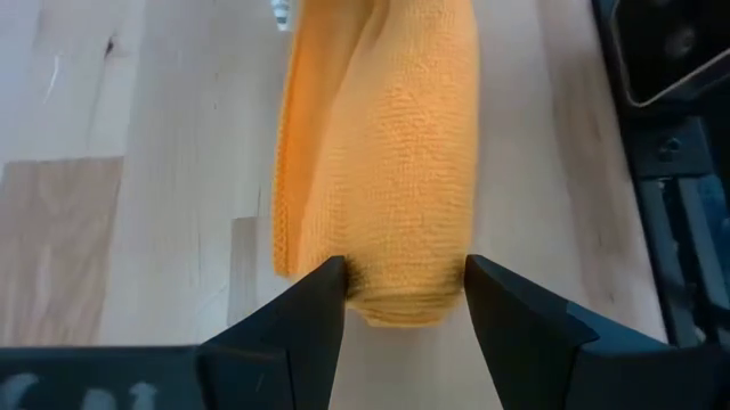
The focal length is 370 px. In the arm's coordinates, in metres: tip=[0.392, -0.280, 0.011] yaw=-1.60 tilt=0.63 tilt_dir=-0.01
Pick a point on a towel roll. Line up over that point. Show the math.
Towel roll: at (398, 284)
Spot straight below the gripper: (402, 273)
Offset right in the image: about -0.002 m
Offset up in the image: about -0.004 m
Image right, in the arm's axes = (cos(yaw), sin(yaw)) = (cos(-1.60), sin(-1.60)) = (-0.029, -1.000)
Image up, in the arm's axes = (-sin(yaw), cos(yaw)) = (1.000, -0.029)
Move = offset right * image right + offset up * image up = -0.002 * (-0.029, -1.000) + (-0.004) * (1.000, -0.029) = (-0.004, 0.002) m
Target = tip + move = (0.392, -0.280) + (-0.004, 0.002) = (0.388, -0.278) m
Distance to move = sqrt((-0.004)^2 + 0.002^2) = 0.004 m
Lined up before moving (within 0.02 m)? 0.004 < 0.02, so yes
